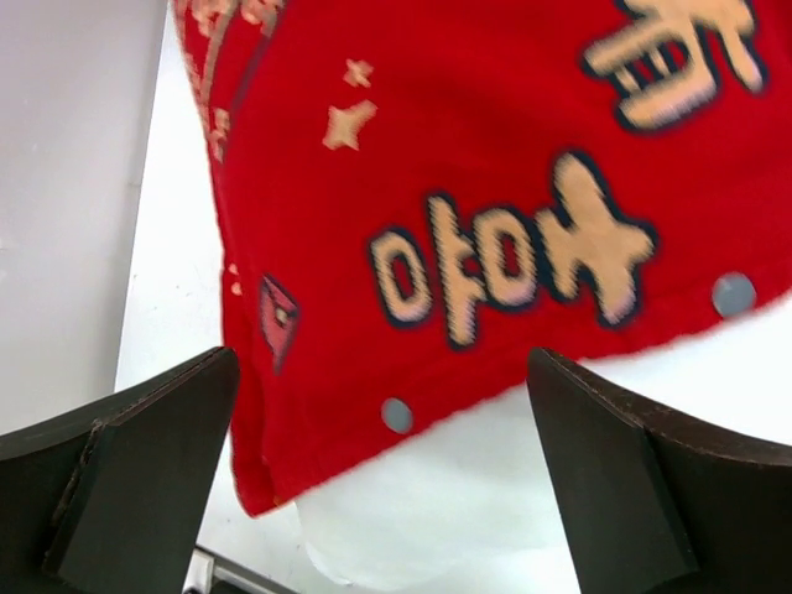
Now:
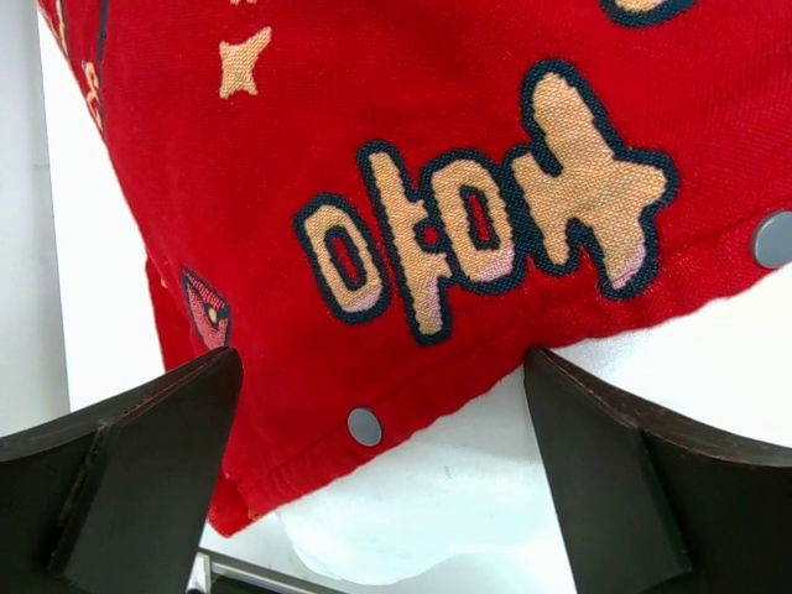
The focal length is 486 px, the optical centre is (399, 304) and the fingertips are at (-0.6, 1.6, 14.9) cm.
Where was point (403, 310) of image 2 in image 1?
[441, 320]
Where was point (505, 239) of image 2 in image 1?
[528, 273]
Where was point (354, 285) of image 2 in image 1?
[406, 298]
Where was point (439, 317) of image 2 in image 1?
[469, 328]
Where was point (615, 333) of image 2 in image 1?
[605, 355]
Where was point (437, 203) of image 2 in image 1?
[479, 241]
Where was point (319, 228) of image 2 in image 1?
[385, 252]
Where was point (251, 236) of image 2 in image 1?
[329, 253]
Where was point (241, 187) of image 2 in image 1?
[329, 215]
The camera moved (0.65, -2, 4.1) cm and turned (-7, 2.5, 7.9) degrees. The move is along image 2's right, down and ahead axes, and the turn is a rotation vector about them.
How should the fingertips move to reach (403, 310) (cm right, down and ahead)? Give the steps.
In image 1: (441, 320)
Lens distortion: small
Without the rotation = (441, 320) rotated by (7, -2.5, -7.9) degrees = (418, 256)
Shift in y = 256 - 310 = -54 px
Pixels from centre = 256 - 304 = -48 px
Depth = (focal length * move down - pixels from centre * move ahead) / shift = (486 * (-2) - (-48) * 4.1) / (-54) = (-972 - (-196.8)) / (-54) = -775.2 / (-54) = 14.4 cm
Right of the camera = (x - centre x) * depth / focal length = (403 - 399) * 14.4 / 486 = 0.1 cm
Down from the camera = (y - centre y) * depth / focal length = (310 - 304) * 14.4 / 486 = 0.2 cm
Offset = (right, down, depth) - fingertips = (0.1, 0.2, 14.4) - (-0.6, 1.6, 14.9) = (0.7, -1.4, -0.5) cm
Between the fingers? maybe
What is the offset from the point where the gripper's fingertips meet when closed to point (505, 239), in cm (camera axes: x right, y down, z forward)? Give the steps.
In image 1: (528, 273)
Lens distortion: small
Without the rotation = (528, 273) rotated by (7, -2.5, -7.9) degrees = (498, 197)
Shift in y = 197 - 239 = -42 px
Pixels from centre = 197 - 304 = -107 px
Depth = (focal length * move down - pixels from centre * move ahead) / shift = (486 * (-2) - (-107) * 4.1) / (-42) = (-972 - (-438.7)) / (-42) = -533.3 / (-42) = 12.7 cm
Right of the camera = (x - centre x) * depth / focal length = (505 - 399) * 12.7 / 486 = 2.8 cm
Down from the camera = (y - centre y) * depth / focal length = (239 - 304) * 12.7 / 486 = -1.7 cm
Offset = (right, down, depth) - fingertips = (2.8, -1.7, 12.7) - (-0.6, 1.6, 14.9) = (3.4, -3.3, -2.2) cm
Between the fingers? no
